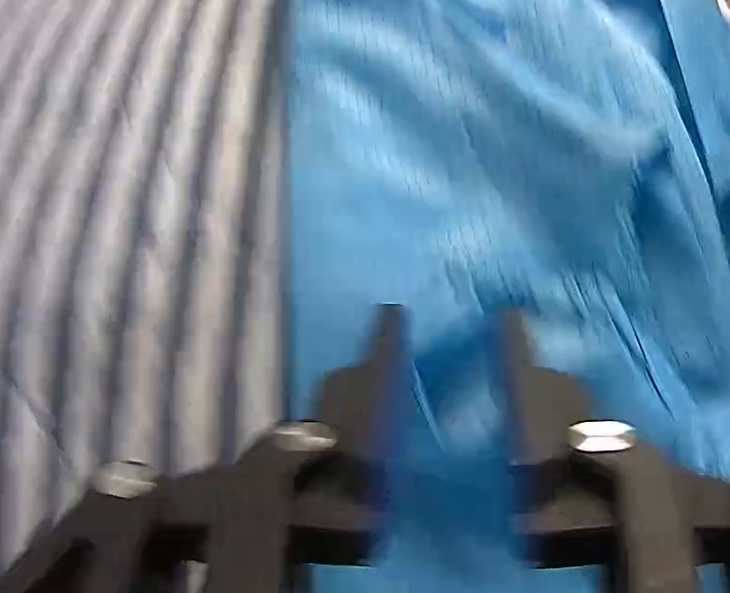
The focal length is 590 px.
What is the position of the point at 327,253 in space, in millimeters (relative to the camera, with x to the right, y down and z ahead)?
(-13, -15, 207)

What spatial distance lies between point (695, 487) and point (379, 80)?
20.8 centimetres

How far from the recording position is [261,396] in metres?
0.206

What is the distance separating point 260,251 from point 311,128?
5.3cm

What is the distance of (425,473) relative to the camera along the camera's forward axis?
17.8 centimetres

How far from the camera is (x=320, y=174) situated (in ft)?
0.718

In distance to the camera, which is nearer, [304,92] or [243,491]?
[243,491]

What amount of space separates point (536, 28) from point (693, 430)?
8.08 inches

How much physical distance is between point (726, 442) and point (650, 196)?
11.2cm

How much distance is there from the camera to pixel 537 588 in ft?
0.556

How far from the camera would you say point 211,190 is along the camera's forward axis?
0.233 metres

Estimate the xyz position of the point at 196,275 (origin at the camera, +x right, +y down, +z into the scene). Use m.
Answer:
(-0.064, -0.006, 0.218)

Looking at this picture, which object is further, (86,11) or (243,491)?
(86,11)

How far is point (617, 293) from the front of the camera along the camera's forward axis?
21.9 centimetres

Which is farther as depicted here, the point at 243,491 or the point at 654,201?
the point at 654,201

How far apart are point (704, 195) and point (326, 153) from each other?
171 millimetres

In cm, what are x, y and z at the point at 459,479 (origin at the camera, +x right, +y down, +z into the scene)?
(2.8, 5.8, 17.6)

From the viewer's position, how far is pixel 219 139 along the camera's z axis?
24.2 cm

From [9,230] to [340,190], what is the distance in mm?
139

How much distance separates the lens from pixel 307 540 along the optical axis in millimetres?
76

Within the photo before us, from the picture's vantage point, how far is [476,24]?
251 mm
